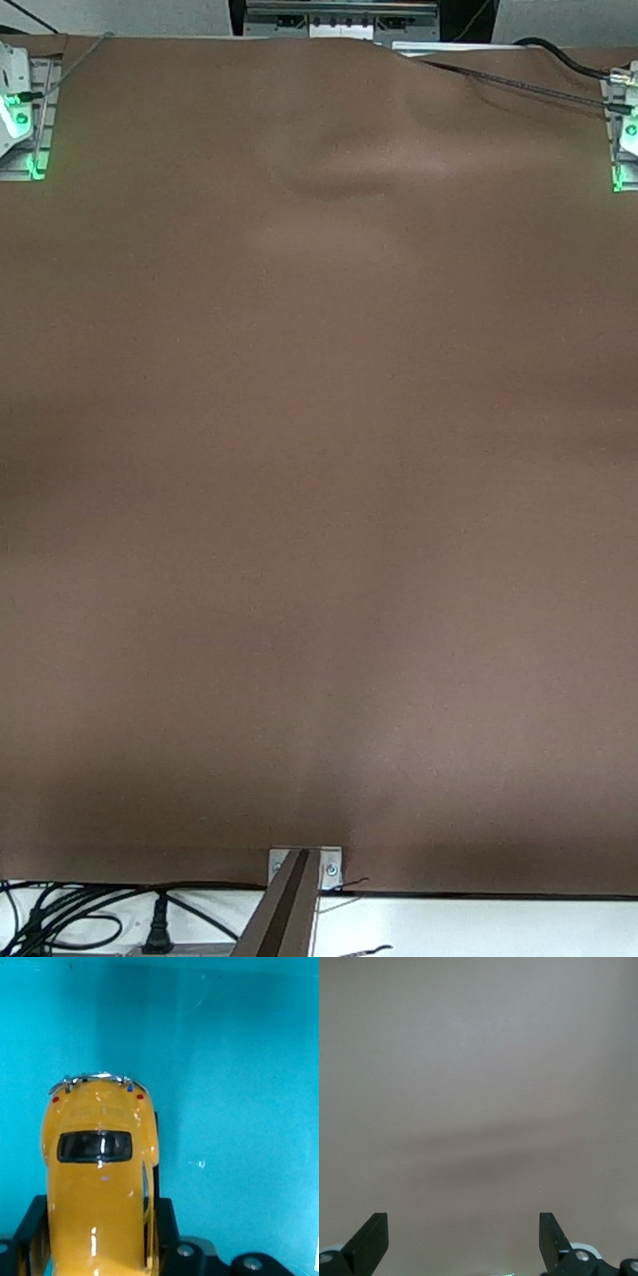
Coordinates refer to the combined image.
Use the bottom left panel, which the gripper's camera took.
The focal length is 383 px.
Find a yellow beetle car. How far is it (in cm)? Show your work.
Position in the image: (99, 1187)
Endpoints: (47, 1194), (155, 1194)
Size in pixels = 155 - 47 = 108 px
Physical size ≈ 4.0 cm
Distance from the camera = focal length × physical size / size in pixels = 383 × 4.0 / 108 = 14.2 cm
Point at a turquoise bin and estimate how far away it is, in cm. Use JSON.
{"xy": [285, 1000], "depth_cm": 19.0}
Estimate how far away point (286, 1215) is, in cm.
21.3
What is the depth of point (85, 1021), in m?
0.235
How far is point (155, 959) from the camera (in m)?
0.196
